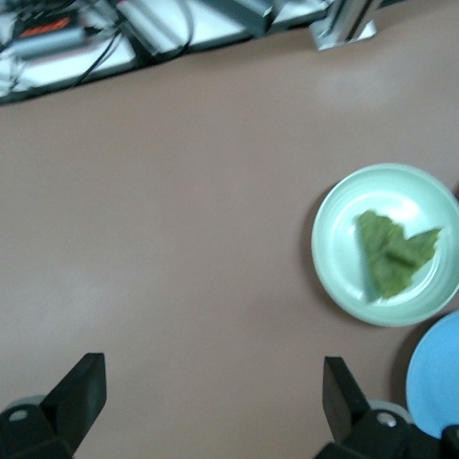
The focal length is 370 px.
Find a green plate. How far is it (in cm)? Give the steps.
Pixel: (400, 191)
Opposite edges: (391, 163), (391, 325)
Size in pixels = 325 - 163 = 162 px
Physical size ≈ 20.3 cm
Distance = focal length * physical size / size in pixels = 370 * 20.3 / 162 = 46.4 cm
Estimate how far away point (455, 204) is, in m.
0.466
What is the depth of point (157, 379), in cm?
45.5
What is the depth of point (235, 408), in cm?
45.4
